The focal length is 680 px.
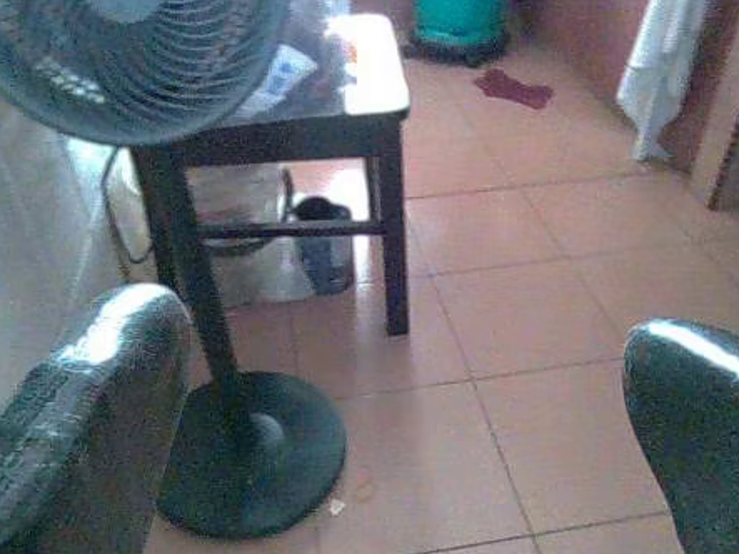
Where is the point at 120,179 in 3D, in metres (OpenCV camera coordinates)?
(-0.393, -0.154, 1.072)

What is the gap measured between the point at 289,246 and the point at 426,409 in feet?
1.182

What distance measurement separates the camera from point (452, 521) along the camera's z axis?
888 millimetres

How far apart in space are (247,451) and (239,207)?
0.372 m

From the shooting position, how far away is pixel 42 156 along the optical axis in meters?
0.808

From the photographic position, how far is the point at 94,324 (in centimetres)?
8.3

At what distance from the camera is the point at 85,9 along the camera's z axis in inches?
19.50

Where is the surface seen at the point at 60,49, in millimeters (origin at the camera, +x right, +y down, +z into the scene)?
(-233, -172, 512)

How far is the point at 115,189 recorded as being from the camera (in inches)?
41.65

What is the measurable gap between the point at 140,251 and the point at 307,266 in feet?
0.919

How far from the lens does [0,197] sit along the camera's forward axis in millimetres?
692

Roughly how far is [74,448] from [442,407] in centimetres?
99.2

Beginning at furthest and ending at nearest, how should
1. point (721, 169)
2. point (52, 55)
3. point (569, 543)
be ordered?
point (721, 169)
point (569, 543)
point (52, 55)

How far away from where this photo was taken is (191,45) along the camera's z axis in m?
0.523

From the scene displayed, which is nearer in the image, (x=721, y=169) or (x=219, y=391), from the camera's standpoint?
(x=219, y=391)

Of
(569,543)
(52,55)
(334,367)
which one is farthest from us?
(334,367)

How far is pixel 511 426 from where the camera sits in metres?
1.000

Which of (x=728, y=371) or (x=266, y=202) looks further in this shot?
(x=266, y=202)

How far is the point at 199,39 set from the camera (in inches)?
20.59

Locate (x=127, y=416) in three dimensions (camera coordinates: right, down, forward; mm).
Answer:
(-27, 16, 76)

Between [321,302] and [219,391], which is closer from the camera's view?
[219,391]

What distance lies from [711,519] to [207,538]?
0.888 metres

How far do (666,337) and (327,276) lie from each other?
1117mm
